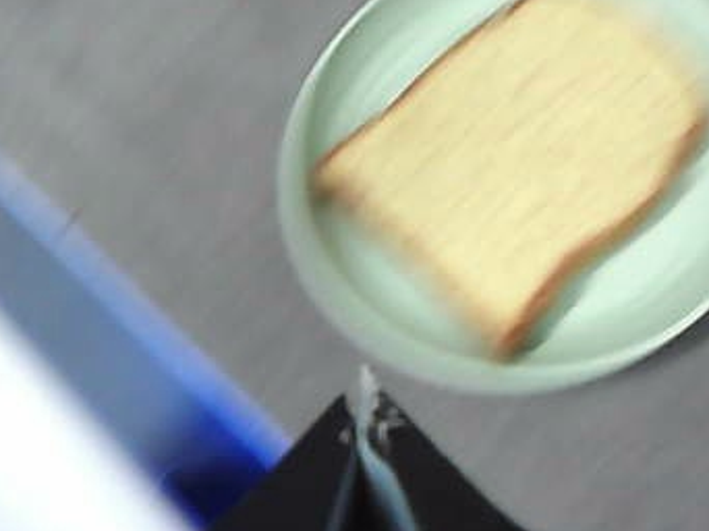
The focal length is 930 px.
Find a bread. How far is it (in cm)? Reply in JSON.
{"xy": [552, 125], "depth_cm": 38.4}
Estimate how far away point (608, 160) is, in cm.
37.2
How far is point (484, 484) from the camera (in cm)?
35.7
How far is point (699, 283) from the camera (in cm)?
35.5
